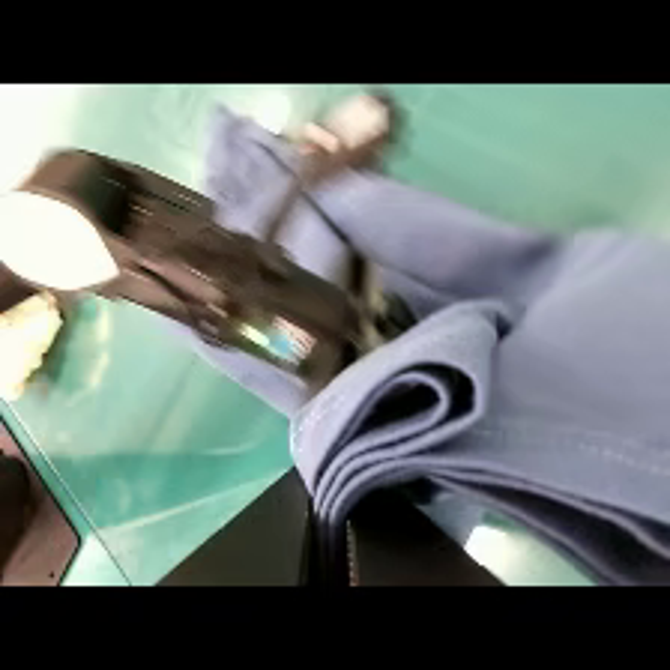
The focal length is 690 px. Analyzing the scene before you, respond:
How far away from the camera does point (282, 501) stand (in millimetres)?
137

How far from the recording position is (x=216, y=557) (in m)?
0.113

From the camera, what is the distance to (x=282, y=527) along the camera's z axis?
0.125 m
